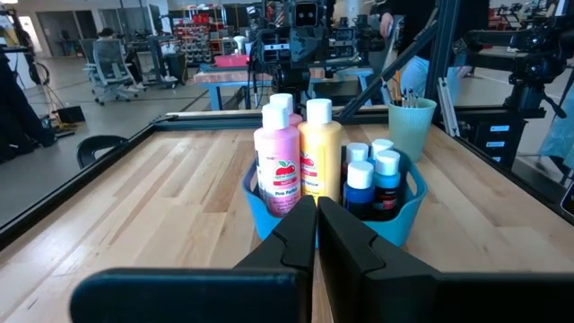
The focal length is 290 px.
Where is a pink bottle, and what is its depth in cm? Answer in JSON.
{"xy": [275, 137], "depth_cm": 29.5}
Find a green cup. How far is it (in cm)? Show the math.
Pixel: (409, 119)
Edge pixels: (389, 121), (427, 132)
Apparent size = √((427 - 389)² + (132 - 121)²) = 40 px
Actual size ≈ 6.9 cm
Depth = focal length × actual size / apparent size = 290 × 6.9 / 40 = 50.0 cm
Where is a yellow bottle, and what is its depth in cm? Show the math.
Pixel: (319, 129)
Edge pixels: (301, 150), (340, 149)
Apparent size = √((340 - 301)² + (150 - 149)²) = 39 px
Actual size ≈ 4.4 cm
Depth = focal length × actual size / apparent size = 290 × 4.4 / 39 = 32.7 cm
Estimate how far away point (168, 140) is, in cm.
63.7
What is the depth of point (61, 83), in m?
4.061
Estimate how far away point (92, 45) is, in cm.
380.9
